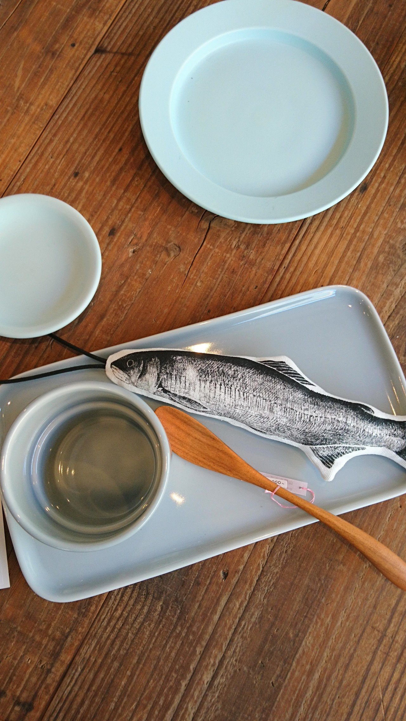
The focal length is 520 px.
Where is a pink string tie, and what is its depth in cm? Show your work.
Pixel: (290, 505)
Edge pixels: (265, 492), (313, 494)
Size in the image = √((313 - 265)² + (494 - 492)²) = 48 px
Physical size ≈ 3.7 cm
Distance = focal length · physical size / size in the image = 520 · 3.7 / 48 = 40.1 cm
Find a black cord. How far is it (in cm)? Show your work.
Pixel: (76, 348)
Edge pixels: (48, 334), (105, 362)
Size in the image = √((105 - 48)² + (362 - 334)²) = 64 px
Physical size ≈ 5.1 cm
Distance = focal length · physical size / size in the image = 520 · 5.1 / 64 = 41.4 cm
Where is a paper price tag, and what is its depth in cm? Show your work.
Pixel: (288, 484)
Edge pixels: (261, 472), (306, 490)
Size in the image = √((306 - 261)² + (490 - 472)²) = 48 px
Physical size ≈ 3.8 cm
Distance = focal length · physical size / size in the image = 520 · 3.8 / 48 = 41.2 cm
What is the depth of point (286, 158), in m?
0.427
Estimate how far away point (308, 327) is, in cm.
41.7
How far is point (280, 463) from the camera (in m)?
0.400
